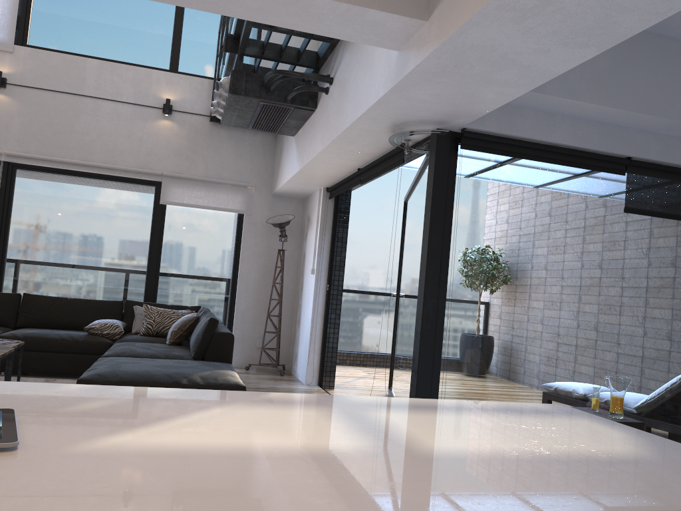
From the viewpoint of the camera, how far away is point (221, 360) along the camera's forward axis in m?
4.65

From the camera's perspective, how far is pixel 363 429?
1.20 m

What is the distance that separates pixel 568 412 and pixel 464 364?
2133 millimetres

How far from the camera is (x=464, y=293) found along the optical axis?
12.3 ft

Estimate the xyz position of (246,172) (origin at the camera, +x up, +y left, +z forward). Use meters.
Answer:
(1.08, 1.11, 6.93)

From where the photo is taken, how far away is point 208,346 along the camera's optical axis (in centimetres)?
463

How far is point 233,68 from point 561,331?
347 cm

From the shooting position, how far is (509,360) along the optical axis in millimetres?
3822

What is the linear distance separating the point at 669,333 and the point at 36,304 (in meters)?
5.60

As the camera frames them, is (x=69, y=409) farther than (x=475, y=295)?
No

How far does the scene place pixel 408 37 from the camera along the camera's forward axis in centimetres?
282

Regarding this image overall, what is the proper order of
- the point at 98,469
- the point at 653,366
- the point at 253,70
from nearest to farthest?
the point at 98,469 < the point at 653,366 < the point at 253,70

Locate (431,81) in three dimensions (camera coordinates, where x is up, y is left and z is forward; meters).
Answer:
(0.90, -0.45, 2.90)

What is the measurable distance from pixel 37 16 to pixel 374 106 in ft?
16.4

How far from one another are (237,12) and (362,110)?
1.04 metres

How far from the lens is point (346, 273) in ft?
146

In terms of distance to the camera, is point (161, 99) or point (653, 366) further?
point (161, 99)

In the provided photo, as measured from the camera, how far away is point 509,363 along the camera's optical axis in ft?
12.5

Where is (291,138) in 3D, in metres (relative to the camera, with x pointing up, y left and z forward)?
(1.28, 0.49, 5.96)

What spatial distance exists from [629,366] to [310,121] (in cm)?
314

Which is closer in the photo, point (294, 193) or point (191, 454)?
point (191, 454)

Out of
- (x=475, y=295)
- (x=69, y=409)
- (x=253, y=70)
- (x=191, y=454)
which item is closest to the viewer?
(x=191, y=454)

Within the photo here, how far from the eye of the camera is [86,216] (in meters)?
6.53
